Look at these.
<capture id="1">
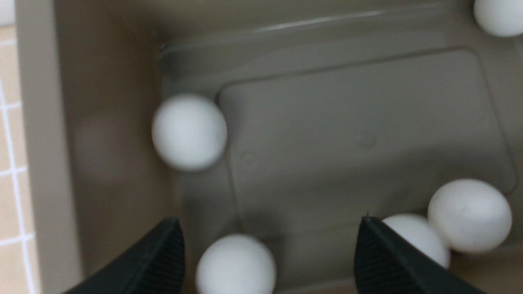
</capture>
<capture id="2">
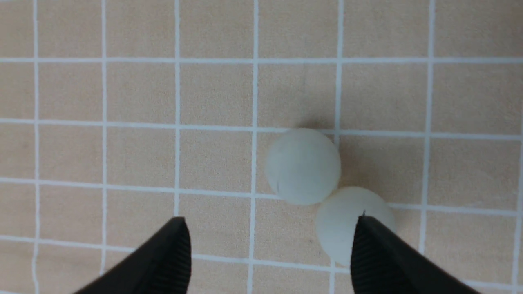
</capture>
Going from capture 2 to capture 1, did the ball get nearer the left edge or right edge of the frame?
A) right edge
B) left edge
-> A
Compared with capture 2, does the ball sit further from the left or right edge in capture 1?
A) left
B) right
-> A
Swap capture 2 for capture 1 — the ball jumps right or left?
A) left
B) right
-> B
